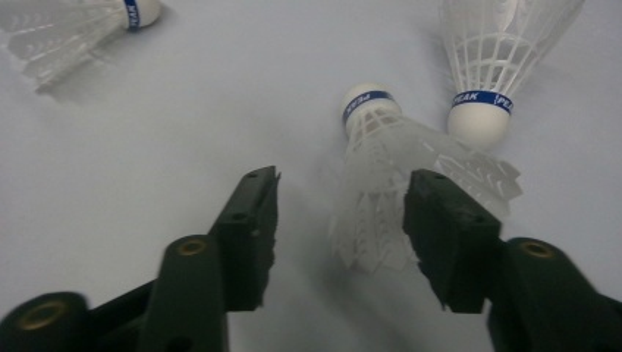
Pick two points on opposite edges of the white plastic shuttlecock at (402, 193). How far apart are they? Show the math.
Physical size: about 6.4 cm
Opposite edges: (357, 267), (440, 132)
Size in the image = sqrt((440 - 357)^2 + (267 - 132)^2) = 158 px
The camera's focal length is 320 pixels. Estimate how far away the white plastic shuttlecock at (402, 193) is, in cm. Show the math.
Distance from the camera = focal length * physical size / size in the image = 320 * 6.4 / 158 = 13.0 cm
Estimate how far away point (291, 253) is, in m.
0.135
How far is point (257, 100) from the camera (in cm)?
17.0
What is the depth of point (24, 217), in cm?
13.4
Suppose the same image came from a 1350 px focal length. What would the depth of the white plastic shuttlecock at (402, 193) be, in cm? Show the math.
Distance from the camera = focal length * physical size / size in the image = 1350 * 6.4 / 158 = 54.7 cm
